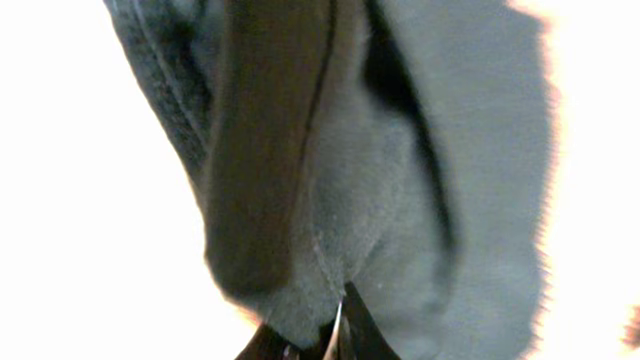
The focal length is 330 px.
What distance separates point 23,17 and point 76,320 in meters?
0.131

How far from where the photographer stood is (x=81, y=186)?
0.468 feet

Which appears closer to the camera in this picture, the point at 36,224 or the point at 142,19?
the point at 142,19

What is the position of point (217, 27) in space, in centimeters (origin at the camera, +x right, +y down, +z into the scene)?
(-3.5, -5.3, 11.3)

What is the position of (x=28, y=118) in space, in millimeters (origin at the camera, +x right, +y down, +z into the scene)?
(-122, -25, 135)

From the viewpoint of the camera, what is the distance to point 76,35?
0.452ft

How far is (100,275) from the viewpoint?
0.481ft

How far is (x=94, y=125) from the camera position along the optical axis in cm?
14.2

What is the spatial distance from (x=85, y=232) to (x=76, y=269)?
1.7 centimetres

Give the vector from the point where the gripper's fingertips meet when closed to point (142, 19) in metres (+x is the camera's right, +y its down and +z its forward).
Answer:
(-0.058, -0.088, 0.012)

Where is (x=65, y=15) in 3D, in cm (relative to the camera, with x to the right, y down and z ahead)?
(-10.6, -6.9, 13.5)

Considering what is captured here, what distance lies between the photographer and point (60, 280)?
142 millimetres

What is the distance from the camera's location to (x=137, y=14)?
0.348 feet

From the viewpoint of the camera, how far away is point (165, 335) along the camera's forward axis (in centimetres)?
15.6

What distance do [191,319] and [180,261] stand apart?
0.030m

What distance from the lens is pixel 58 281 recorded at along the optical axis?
14.2 cm

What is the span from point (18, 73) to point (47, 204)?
56 mm

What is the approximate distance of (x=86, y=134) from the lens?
142 millimetres

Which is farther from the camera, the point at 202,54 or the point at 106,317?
the point at 106,317

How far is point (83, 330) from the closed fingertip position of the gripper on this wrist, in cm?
12.2

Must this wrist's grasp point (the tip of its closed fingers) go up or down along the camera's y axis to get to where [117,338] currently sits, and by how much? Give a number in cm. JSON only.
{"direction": "down", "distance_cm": 4.0}

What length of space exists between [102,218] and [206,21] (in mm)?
99

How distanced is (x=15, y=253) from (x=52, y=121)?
2.30 inches
